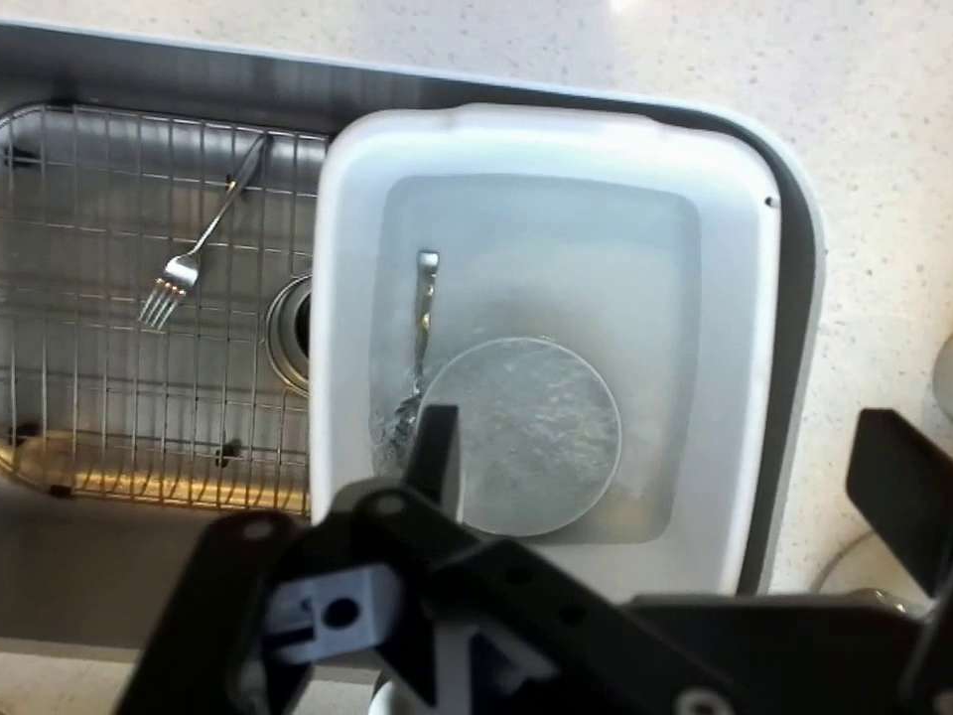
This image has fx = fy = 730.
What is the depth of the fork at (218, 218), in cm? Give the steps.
Actual span ≈ 19.5 cm
Endpoints: (145, 325), (263, 154)
Span in pixels = √((263 − 145)² + (325 − 154)²) = 208 px
Depth = focal length × actual span ÷ span in pixels = 730 × 19.5 ÷ 208 = 68.4 cm
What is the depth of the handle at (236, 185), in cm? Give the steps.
Actual span ≈ 12.7 cm
Endpoints: (195, 252), (268, 134)
Span in pixels = √((268 − 195)² + (252 − 134)²) = 139 px
Depth = focal length × actual span ÷ span in pixels = 730 × 12.7 ÷ 139 = 66.7 cm
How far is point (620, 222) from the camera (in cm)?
63.7
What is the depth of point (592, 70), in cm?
44.0
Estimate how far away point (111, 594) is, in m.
0.572
